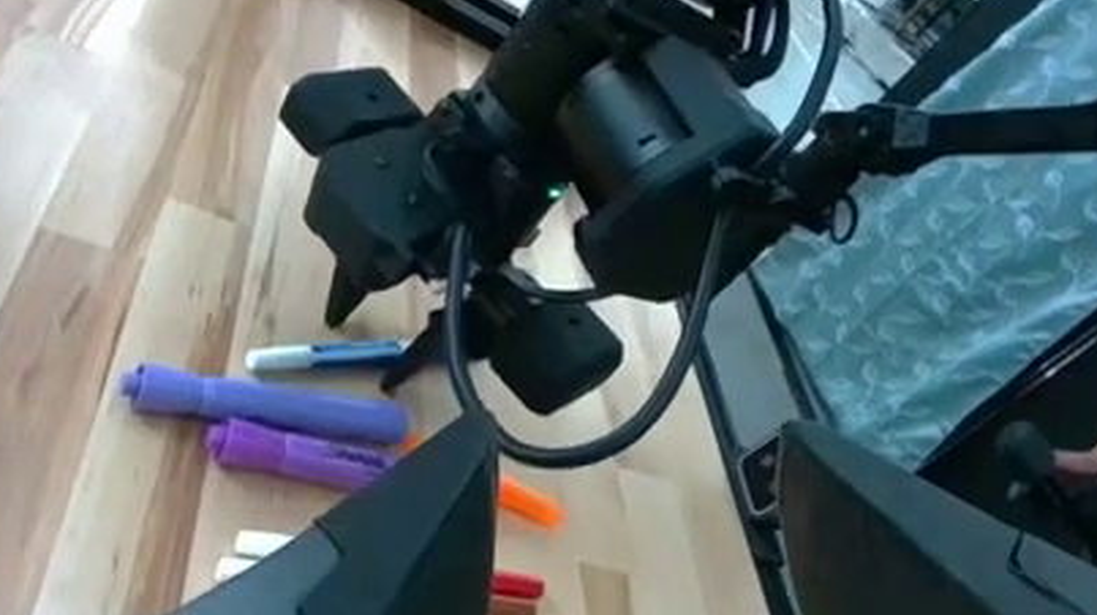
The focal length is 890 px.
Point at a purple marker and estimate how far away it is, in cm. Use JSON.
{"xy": [167, 393], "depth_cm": 34.5}
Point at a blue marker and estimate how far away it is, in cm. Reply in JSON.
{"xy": [311, 355], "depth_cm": 40.6}
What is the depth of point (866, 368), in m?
2.504
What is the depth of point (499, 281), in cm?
39.1
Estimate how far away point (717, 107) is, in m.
0.303
